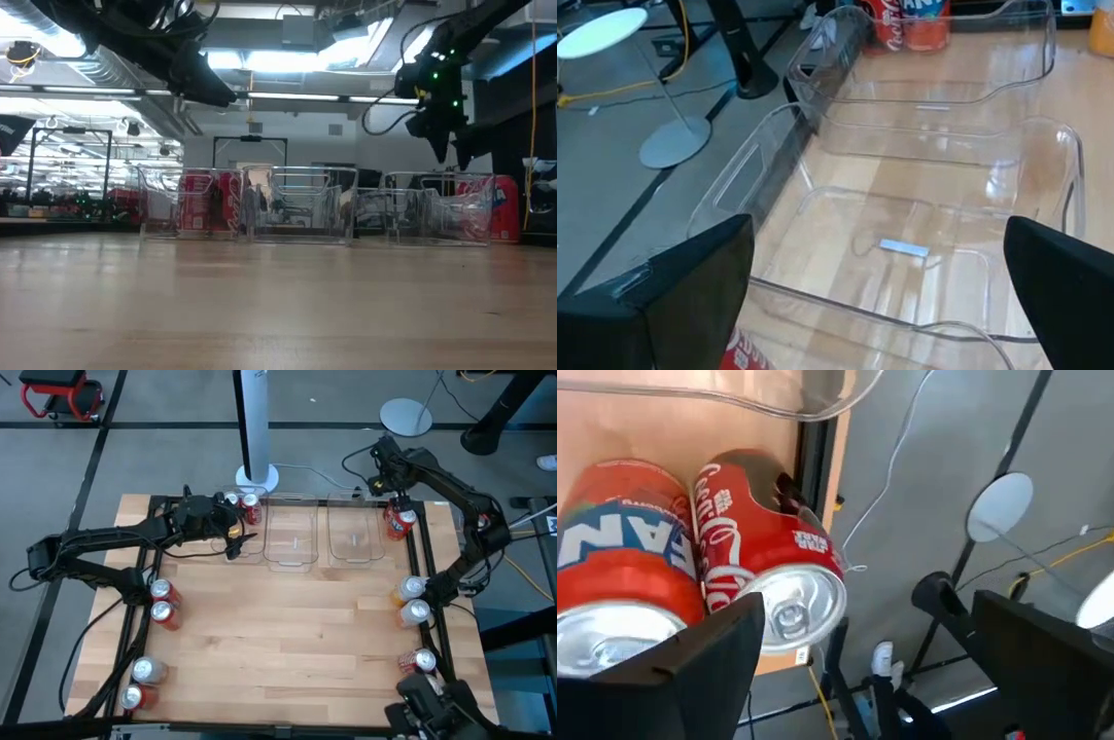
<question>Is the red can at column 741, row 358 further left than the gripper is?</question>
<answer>Yes</answer>
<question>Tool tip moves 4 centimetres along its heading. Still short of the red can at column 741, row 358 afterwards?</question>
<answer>Yes</answer>
